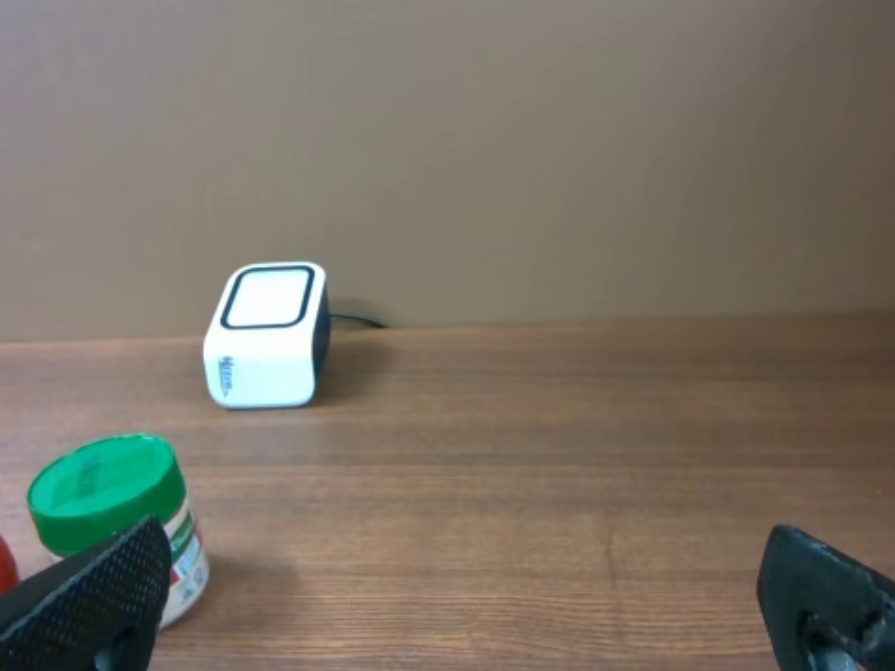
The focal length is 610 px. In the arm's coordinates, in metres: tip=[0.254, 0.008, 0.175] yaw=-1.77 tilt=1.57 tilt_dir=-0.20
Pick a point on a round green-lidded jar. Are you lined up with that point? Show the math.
Round green-lidded jar: pixel (113, 483)
Where the gripper would land if it went straight down: below the picture
Error right in the picture ≈ -0.173 m
Error up in the picture ≈ 0.158 m
Picture right, in the arm's axes = (cos(yaw), sin(yaw)) = (cos(-1.77), sin(-1.77)) = (-0.198, -0.980)
Picture up, in the arm's axes = (-sin(yaw), cos(yaw)) = (0.980, -0.198)
Move = error right × picture right + error up × picture up = -0.173 × (-0.198, -0.980) + 0.158 × (0.980, -0.198) = (0.189, 0.138) m
New position = tip + move = (0.254, 0.008) + (0.189, 0.138) = (0.443, 0.146) m
Distance to move = √(0.189² + 0.138²) = 0.234 m
Lined up (within 0.02 m)? 0.234 ≥ 0.02, so no
